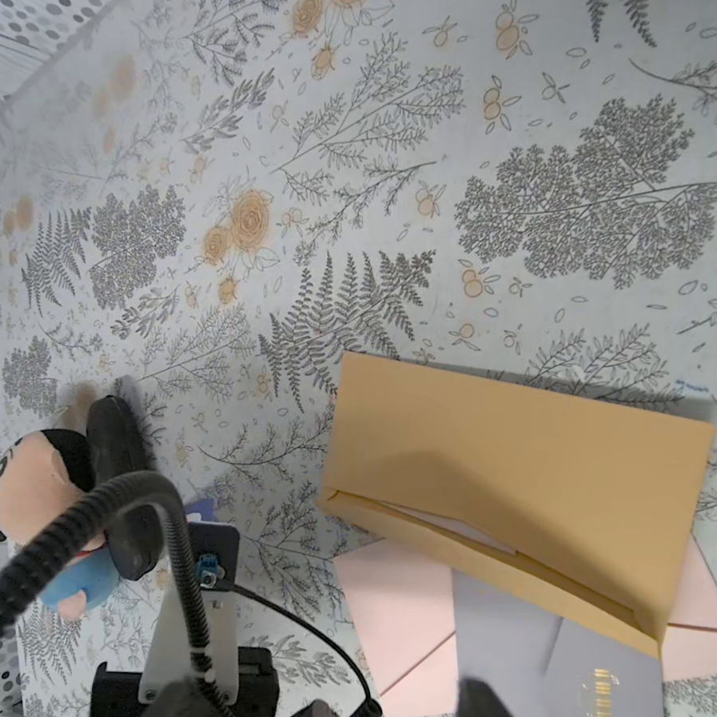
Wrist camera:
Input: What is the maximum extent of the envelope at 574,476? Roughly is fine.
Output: About 22 centimeters, I think.
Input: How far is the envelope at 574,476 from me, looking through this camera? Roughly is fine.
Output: It's about 29 centimeters away.
